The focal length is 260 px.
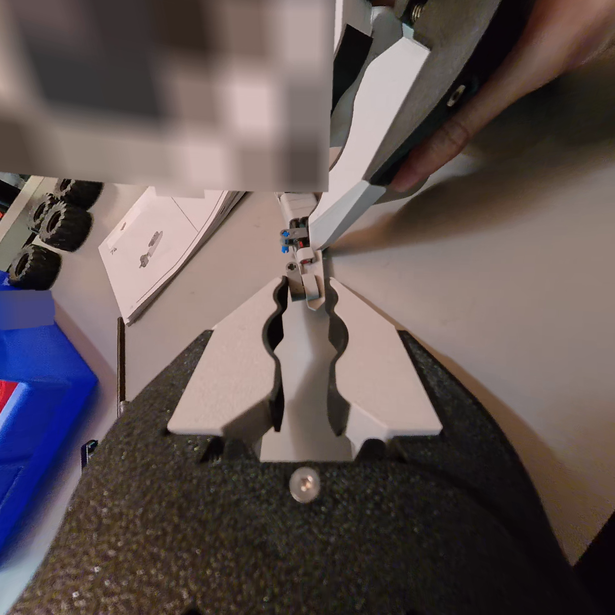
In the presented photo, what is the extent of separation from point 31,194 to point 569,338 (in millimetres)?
683

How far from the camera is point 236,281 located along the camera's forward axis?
0.626 ft

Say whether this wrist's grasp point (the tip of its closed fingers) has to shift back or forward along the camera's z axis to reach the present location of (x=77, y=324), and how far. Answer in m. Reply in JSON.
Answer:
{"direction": "forward", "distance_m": 0.112}

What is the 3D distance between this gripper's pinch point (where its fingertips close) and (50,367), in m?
0.216

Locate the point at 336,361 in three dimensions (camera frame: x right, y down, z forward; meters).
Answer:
(0.009, 0.017, 0.083)

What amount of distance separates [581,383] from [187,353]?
149 millimetres

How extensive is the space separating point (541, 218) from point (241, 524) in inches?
6.48

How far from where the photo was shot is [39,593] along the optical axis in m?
0.041

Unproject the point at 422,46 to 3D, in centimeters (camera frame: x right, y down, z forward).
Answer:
(3.5, -7.9, 7.9)

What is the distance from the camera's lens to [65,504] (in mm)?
201

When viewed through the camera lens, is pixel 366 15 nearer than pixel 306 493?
No

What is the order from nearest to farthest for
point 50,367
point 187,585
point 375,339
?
point 187,585 < point 375,339 < point 50,367

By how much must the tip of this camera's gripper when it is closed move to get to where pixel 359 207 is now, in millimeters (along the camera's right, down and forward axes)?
(24, -33, -32)

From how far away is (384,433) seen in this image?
0.208ft

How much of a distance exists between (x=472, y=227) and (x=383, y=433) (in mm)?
121

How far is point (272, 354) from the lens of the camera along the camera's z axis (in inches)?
3.70

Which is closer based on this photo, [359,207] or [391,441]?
[391,441]

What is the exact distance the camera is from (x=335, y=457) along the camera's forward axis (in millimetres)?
131

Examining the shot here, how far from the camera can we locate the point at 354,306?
0.108m

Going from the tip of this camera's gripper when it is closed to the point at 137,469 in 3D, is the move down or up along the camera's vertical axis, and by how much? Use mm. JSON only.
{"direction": "down", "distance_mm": 49}

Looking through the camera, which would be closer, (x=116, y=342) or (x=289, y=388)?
(x=289, y=388)

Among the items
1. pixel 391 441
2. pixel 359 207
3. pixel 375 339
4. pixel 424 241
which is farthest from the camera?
pixel 424 241

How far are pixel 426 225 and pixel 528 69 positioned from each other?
0.068 meters

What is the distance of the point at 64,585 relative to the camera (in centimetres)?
4.0

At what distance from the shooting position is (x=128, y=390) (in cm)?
20.7

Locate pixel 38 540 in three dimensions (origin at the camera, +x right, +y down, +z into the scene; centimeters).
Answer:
(-21.0, 18.3, 20.2)

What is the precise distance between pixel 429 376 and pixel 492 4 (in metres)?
0.097
